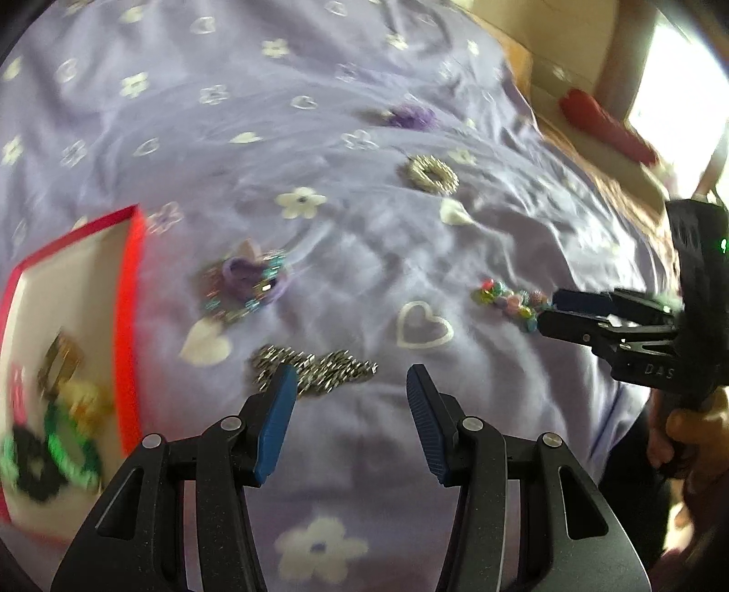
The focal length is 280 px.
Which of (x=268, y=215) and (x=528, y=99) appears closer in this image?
(x=268, y=215)

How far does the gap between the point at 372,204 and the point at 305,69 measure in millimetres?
360

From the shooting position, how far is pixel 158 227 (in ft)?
0.720

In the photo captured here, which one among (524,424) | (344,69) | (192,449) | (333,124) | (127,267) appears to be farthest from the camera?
(344,69)

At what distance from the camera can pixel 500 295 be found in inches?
7.63

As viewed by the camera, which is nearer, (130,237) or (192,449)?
(192,449)

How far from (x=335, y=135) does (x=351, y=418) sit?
0.322 m

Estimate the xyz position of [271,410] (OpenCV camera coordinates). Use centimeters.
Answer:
(-2.6, 3.6, 8.3)

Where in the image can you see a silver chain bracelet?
(315,371)

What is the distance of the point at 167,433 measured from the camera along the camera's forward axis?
4.94 inches

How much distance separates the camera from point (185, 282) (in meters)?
0.188

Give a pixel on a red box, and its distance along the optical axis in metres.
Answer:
(130, 319), 0.156 metres

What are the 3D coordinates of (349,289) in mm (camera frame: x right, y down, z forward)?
(-1, -7, 194)

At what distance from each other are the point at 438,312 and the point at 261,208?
6.77 inches

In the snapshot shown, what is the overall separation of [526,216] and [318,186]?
0.724 feet

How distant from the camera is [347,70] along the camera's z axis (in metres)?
0.394

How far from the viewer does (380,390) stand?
151 mm

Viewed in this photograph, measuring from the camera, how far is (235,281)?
0.591 feet

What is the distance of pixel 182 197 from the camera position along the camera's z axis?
23.8 centimetres
